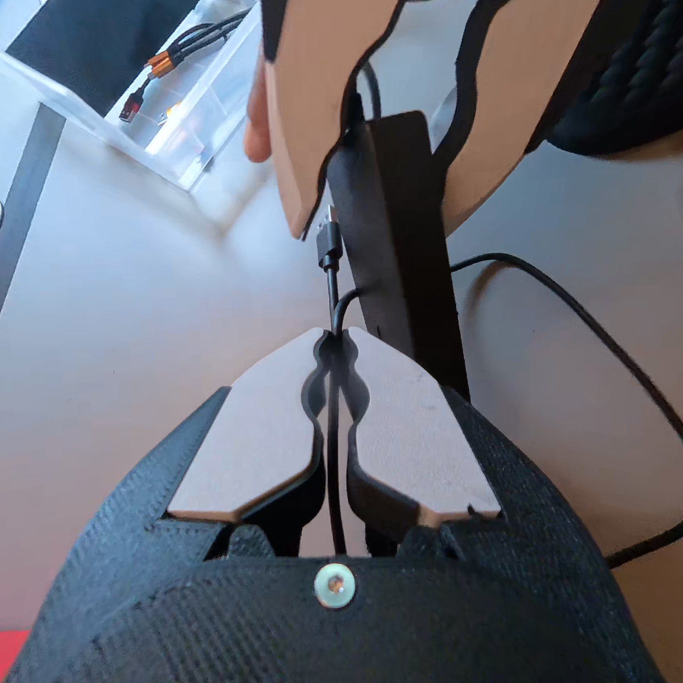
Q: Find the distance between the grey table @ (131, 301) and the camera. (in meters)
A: around 0.284 meters
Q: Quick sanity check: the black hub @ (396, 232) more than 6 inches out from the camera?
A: no
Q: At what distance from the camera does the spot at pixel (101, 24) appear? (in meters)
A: around 0.300 meters
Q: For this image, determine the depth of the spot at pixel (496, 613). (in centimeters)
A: around 4.6 centimeters
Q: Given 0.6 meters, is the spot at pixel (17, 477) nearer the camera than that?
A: yes
